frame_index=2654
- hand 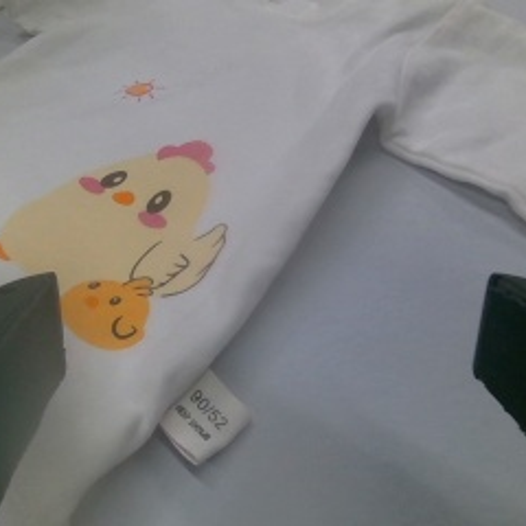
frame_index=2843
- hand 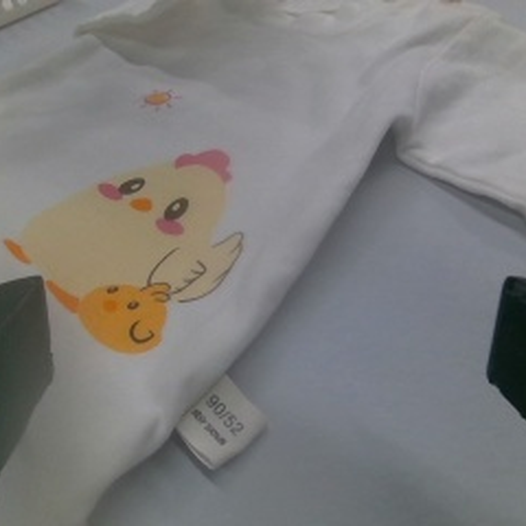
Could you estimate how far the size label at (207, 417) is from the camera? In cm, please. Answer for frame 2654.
14 cm
